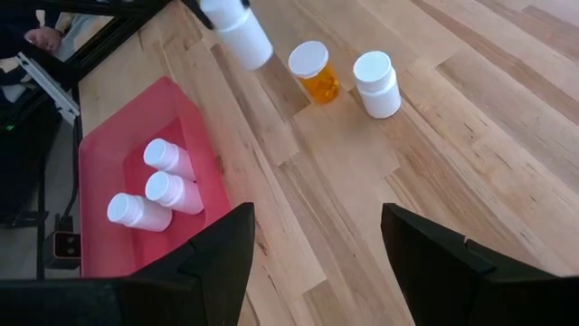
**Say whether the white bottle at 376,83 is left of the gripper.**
Nope.

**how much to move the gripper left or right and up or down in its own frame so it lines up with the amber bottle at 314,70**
0.9cm right, then 3.8cm up.

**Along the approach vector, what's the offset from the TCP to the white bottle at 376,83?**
19.1cm.

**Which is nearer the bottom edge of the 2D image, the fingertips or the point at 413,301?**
The point at 413,301.

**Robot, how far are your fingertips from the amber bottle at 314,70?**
23.7cm.

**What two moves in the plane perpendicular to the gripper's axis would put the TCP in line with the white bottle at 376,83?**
6.6cm right, then 2.8cm up.

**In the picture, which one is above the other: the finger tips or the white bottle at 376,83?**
The white bottle at 376,83.

